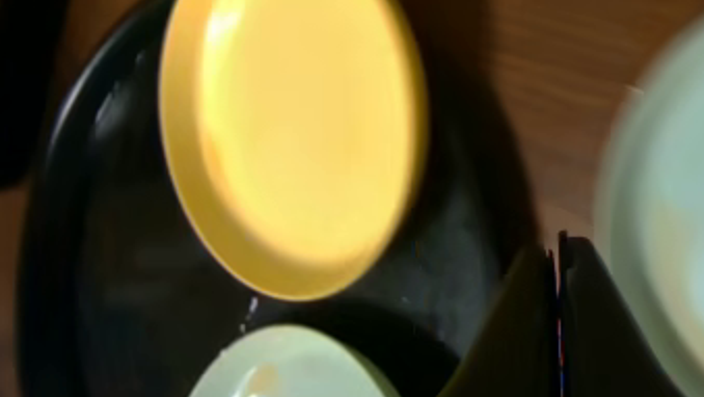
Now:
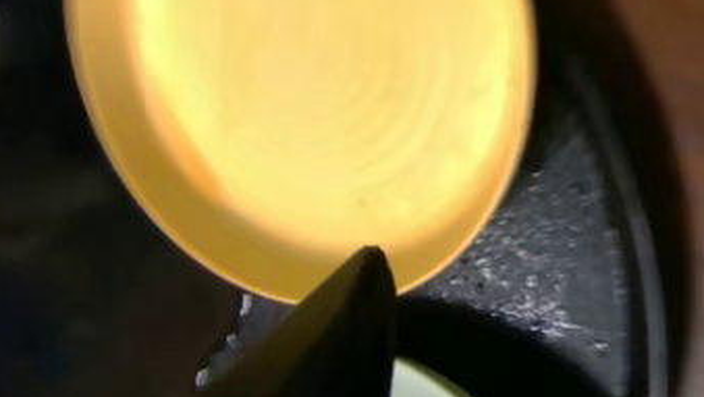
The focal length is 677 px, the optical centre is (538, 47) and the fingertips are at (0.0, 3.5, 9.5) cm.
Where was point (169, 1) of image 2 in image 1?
[222, 86]
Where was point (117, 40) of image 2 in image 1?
[189, 111]
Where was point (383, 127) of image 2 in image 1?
[342, 177]
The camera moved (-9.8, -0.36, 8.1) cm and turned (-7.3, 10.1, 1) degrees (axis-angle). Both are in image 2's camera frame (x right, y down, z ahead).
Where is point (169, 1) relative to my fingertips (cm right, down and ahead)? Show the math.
Match in image 1: (222, 86)
Lens distortion: small
Without the rotation = (222, 86) rotated by (7.3, -10.1, -1) degrees = (62, 6)
Shift in x = 62 − 169 = -107 px
Pixels from centre = 62 − 538 = -476 px
Depth = (focal length × move right − pixels from centre × move ahead) / shift = (677 × (-9.8) − (-476) × 8.1) / (-107) = (-6634.6 − (-3855.6)) / (-107) = -2779 / (-107) = 26.0 cm
Right of the camera = (x − centre x) × depth / focal length = (169 − 538) × 26.0 / 677 = -14.2 cm
Down from the camera = (y − centre y) × depth / focal length = (1 − 47) × 26.0 / 677 = -1.8 cm
From the fingertips = (right, down, depth) − fingertips = (-14.2, -1.8, 26.0) − (0.0, 3.5, 9.5) = (-14.2, -5.3, 16.5) cm
Is that point where the fingertips would close? no
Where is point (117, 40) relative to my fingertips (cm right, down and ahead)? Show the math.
Match in image 1: (189, 111)
Lens distortion: small
Without the rotation = (189, 111) rotated by (7.3, -10.1, -1) degrees = (24, 35)
Shift in x = 24 − 117 = -93 px
Pixels from centre = 24 − 538 = -514 px
Depth = (focal length × move right − pixels from centre × move ahead) / shift = (677 × (-9.8) − (-514) × 8.1) / (-93) = (-6634.6 − (-4163.4)) / (-93) = -2471.2 / (-93) = 26.6 cm
Right of the camera ≈ -16.7 cm
Down from the camera ≈ -0.3 cm
From the fingertips = (right, down, depth) − fingertips = (-16.7, -0.3, 26.6) − (0.0, 3.5, 9.5) = (-16.7, -3.8, 17.1) cm
Is that point where the fingertips would close? no
